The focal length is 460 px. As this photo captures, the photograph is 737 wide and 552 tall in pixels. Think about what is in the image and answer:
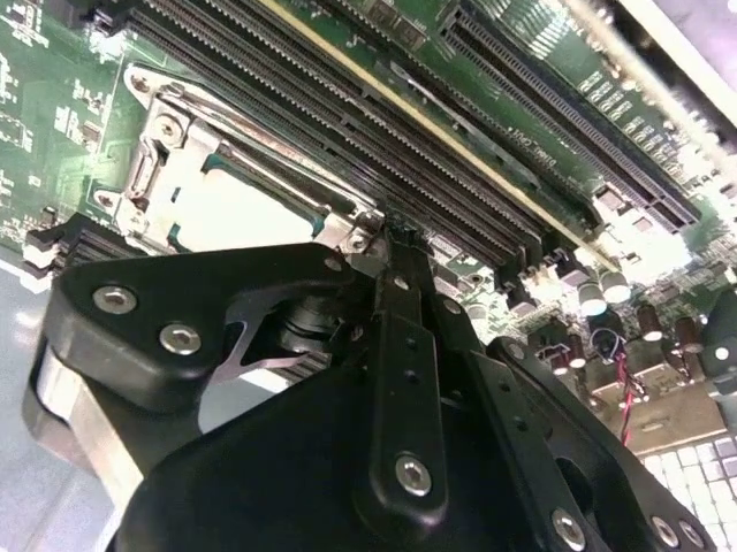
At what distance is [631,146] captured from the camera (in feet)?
0.395

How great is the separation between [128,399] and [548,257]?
11.7cm

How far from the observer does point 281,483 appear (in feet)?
0.199

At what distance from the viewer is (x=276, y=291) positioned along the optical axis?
0.095 metres

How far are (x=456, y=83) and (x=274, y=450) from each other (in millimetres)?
99

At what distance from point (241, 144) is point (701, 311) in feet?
0.553

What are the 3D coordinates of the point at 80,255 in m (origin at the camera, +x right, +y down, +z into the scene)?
(-0.112, -0.007, 0.177)

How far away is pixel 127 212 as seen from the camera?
164 mm

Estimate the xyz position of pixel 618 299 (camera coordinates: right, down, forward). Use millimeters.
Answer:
(85, 9, 153)

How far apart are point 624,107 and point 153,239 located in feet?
0.524

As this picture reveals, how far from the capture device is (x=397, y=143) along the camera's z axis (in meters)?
0.132

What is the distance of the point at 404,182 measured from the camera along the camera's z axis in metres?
0.141

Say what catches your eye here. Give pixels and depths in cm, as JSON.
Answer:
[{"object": "cpu", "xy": [248, 207], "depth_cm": 15.0}, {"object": "cover", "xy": [174, 143], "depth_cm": 13.8}]

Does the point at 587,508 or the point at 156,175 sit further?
the point at 156,175

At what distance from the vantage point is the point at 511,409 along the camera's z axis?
0.085m

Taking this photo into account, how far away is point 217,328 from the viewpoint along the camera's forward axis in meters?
0.076

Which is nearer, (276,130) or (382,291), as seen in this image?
(382,291)

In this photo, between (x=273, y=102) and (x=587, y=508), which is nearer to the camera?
(x=587, y=508)
